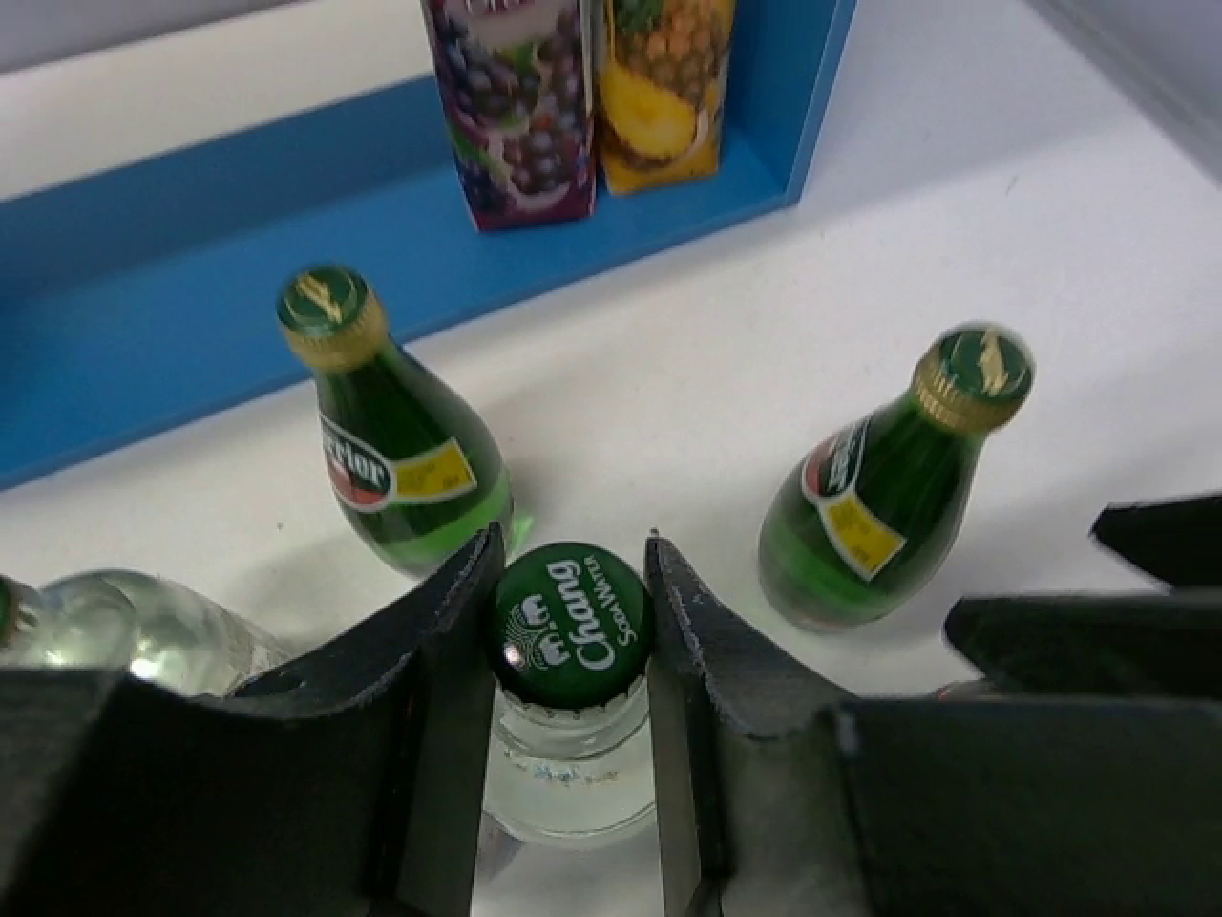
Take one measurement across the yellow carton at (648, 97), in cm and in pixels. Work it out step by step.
Real span: about 6.8 cm
Opposite edges: (598, 97), (722, 97)
Span in the image = 722 - 598 = 124 px
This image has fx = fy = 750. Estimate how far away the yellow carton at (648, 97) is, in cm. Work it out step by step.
Depth = focal length * real span / span in the image = 750 * 6.8 / 124 = 41.1 cm
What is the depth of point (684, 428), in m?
0.398
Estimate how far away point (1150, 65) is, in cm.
55.4
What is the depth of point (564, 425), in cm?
40.0
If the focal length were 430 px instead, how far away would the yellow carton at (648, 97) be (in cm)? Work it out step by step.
Depth = focal length * real span / span in the image = 430 * 6.8 / 124 = 23.6 cm
